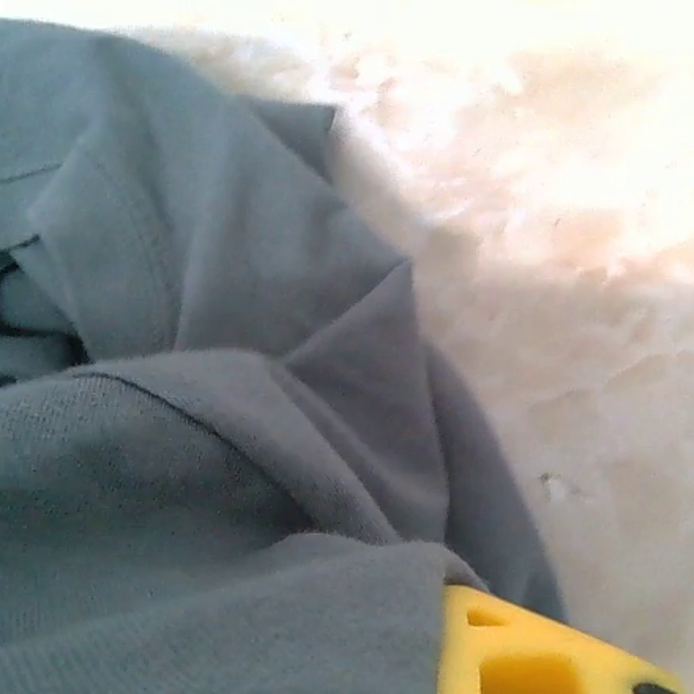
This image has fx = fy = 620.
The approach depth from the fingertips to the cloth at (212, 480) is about 19mm.
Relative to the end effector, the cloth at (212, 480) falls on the left.
